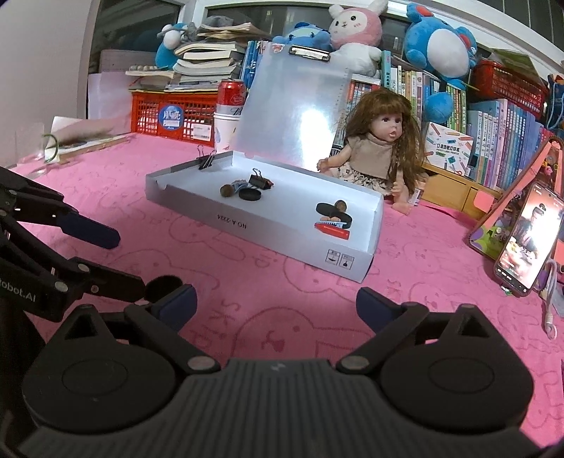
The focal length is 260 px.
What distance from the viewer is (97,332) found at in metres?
0.06

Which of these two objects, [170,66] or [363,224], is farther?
[170,66]

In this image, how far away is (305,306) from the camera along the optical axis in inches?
8.37

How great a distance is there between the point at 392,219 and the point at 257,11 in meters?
0.84

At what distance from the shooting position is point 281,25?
0.69 metres

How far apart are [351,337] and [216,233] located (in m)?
0.18

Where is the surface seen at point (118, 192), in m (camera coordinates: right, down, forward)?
(-0.238, -0.048, 0.334)

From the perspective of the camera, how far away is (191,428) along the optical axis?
3.5cm

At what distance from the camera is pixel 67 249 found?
0.21 metres

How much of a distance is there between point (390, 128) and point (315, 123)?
16.9 cm

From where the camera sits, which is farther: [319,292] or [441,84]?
[441,84]

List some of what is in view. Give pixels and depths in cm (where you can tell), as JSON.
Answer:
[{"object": "can", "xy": [231, 93], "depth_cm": 52.8}, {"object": "lit phone", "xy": [529, 242]}, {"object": "doll", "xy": [379, 148], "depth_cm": 47.6}, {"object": "cap", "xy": [163, 285], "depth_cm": 18.6}, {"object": "white box", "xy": [246, 225], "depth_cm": 27.4}, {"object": "red crate", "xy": [173, 112], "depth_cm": 66.9}]

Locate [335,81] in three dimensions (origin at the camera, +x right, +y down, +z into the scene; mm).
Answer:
(127, -326, 523)

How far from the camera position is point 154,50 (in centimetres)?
70.2

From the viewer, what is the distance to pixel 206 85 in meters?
0.58

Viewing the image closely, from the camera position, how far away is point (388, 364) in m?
0.05

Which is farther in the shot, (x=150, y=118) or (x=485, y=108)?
(x=150, y=118)

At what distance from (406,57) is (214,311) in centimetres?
67.0
